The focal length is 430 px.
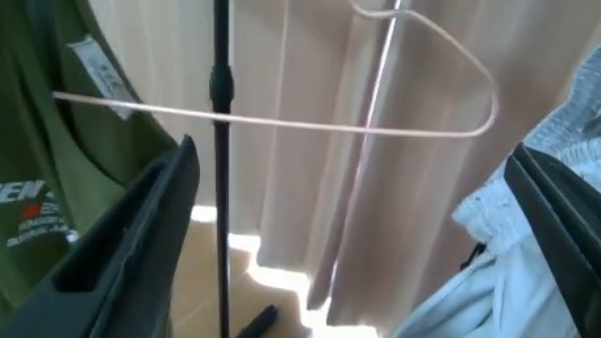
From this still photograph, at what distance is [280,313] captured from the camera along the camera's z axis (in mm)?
1143

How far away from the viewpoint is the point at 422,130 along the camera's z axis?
723 mm

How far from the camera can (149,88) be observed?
1143mm

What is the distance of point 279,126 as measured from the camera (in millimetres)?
901

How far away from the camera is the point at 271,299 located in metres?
1.171

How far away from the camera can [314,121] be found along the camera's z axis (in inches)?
33.06
